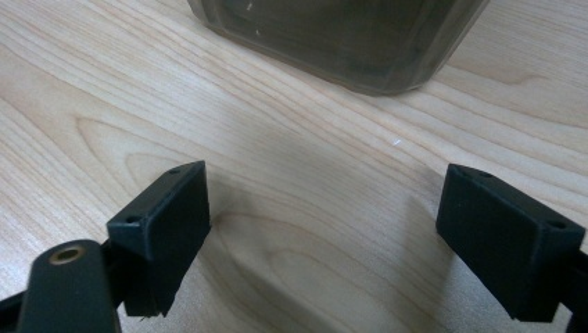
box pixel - (x=339, y=38)
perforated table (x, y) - not in frame
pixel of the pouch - pouch not found
